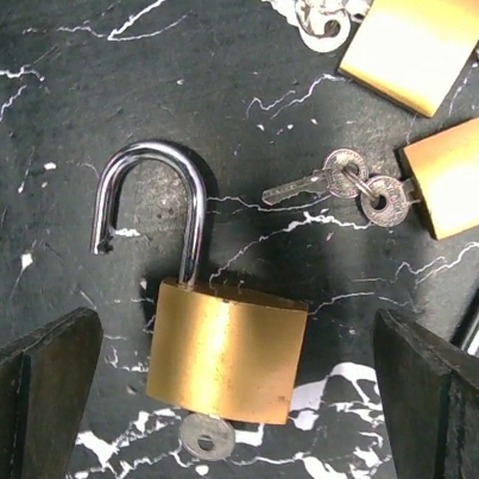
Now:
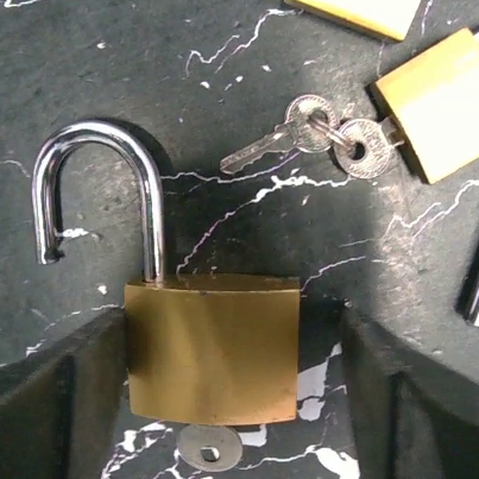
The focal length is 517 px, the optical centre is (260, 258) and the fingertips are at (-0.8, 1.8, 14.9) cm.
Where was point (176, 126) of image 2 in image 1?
[230, 157]
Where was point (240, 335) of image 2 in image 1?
[250, 343]
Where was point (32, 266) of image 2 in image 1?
[87, 255]
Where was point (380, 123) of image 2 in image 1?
[403, 182]
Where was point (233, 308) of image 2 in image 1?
[249, 318]
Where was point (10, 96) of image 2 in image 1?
[97, 111]
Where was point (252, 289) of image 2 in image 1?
[268, 305]
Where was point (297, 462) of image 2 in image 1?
[286, 466]
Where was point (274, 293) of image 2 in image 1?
[286, 311]
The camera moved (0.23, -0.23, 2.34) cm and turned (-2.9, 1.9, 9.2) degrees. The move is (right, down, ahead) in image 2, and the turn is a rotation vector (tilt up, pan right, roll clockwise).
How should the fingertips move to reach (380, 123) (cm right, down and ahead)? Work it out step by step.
Match in image 1: (403, 182)
Lens distortion: small
Without the rotation = (403, 182) rotated by (2.9, -1.9, -9.2) degrees = (370, 135)
Parallax in y = 135 - 123 = 12 px
Pixels from centre = 135 - 258 = -123 px
Depth = (focal length × move down - pixels from centre × move ahead) / parallax = (517 × (-0.23) - (-123) × 2.34) / 12 = (-118.91 - (-287.82)) / 12 = 168.91 / 12 = 14.1 cm
Right of the camera = (x - centre x) × depth / focal length = (380 - 260) × 14.1 / 517 = 3.3 cm
Down from the camera = (y - centre y) × depth / focal length = (123 - 258) × 14.1 / 517 = -3.7 cm
From the fingertips = (right, down, depth) - fingertips = (3.3, -3.7, 14.1) - (-0.8, 1.8, 14.9) = (4.1, -5.5, -0.8) cm
Is that point where the fingertips would close? no
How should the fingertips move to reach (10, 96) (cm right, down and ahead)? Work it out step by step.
Match in image 1: (97, 111)
Lens distortion: small
Without the rotation = (97, 111) rotated by (2.9, -1.9, -9.2) degrees = (51, 111)
Parallax in x = 51 - 10 = 41 px
Pixels from centre = 51 - 260 = -209 px
Depth = (focal length × move right - pixels from centre × move ahead) / parallax = (517 × 0.23 - (-209) × 2.34) / 41 = (118.91 - (-489.06)) / 41 = 607.97 / 41 = 14.8 cm
Right of the camera = (x - centre x) × depth / focal length = (10 - 260) × 14.8 / 517 = -7.2 cm
Down from the camera = (y - centre y) × depth / focal length = (96 - 258) × 14.8 / 517 = -4.6 cm
From the fingertips = (right, down, depth) - fingertips = (-7.2, -4.6, 14.8) - (-0.8, 1.8, 14.9) = (-6.4, -6.4, -0.1) cm
Is that point where the fingertips would close? no
